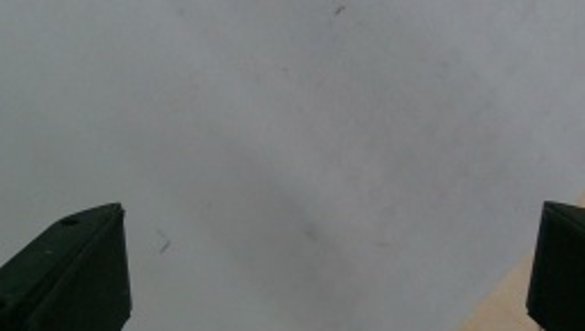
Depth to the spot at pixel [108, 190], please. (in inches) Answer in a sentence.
From the lens, the spot at pixel [108, 190] is about 7.0 inches away.

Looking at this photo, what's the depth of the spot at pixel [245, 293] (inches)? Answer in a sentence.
The spot at pixel [245, 293] appears at a camera distance of 7.2 inches.

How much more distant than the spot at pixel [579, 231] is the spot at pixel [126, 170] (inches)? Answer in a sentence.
The depth of the spot at pixel [126, 170] minus the depth of the spot at pixel [579, 231] comes out to 3.7 inches.

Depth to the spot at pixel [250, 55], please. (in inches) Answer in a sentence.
Measured from the camera, the spot at pixel [250, 55] is 7.2 inches away.

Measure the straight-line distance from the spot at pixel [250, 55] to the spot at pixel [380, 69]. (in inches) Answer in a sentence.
A string stretched from the spot at pixel [250, 55] to the spot at pixel [380, 69] would measure 1.9 inches.

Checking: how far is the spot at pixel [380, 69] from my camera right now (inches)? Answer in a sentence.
The picture puts the spot at pixel [380, 69] at a depth of 7.4 inches.

